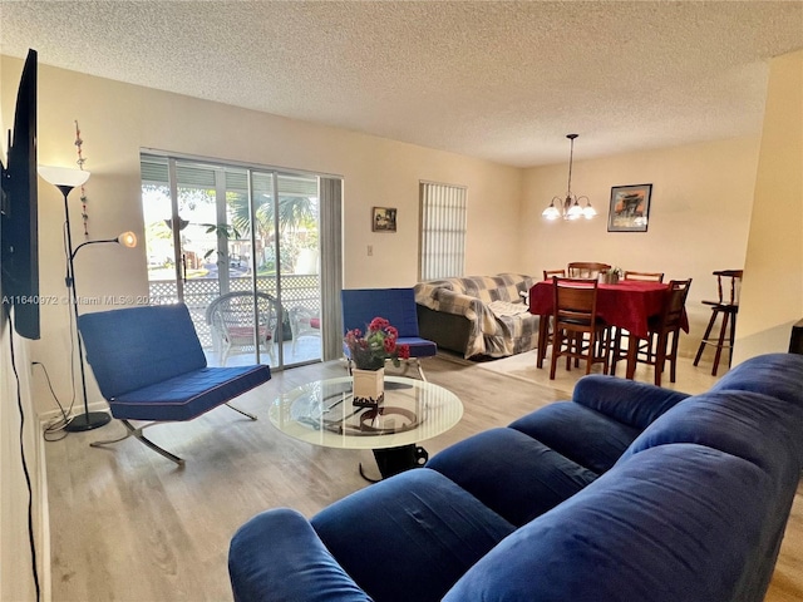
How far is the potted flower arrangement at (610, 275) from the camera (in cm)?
393.8
